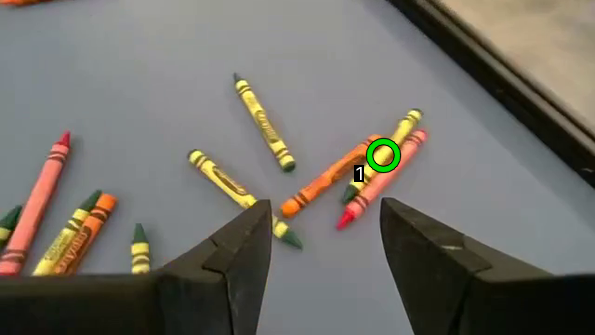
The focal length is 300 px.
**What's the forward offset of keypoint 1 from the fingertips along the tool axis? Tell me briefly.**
9.1 cm ahead.

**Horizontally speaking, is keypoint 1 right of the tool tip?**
yes

